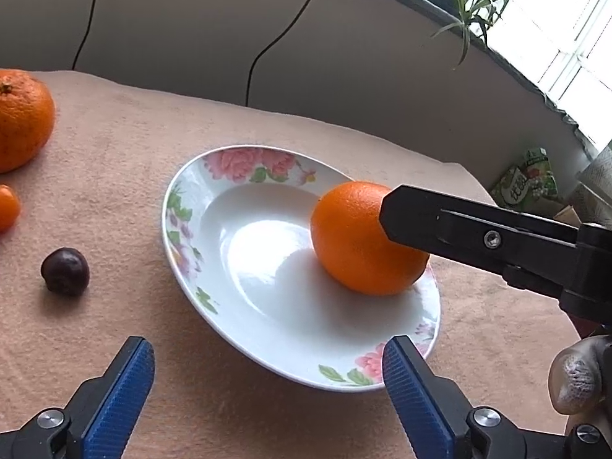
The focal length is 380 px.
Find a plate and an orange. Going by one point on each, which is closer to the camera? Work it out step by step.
Plate: pixel (239, 205), depth ~ 24.5 cm
Orange: pixel (353, 247), depth ~ 20.7 cm
Depths: 20.7 < 24.5
Closer: orange
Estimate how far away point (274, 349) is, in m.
0.171
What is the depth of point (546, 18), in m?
1.241
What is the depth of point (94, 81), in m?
0.301
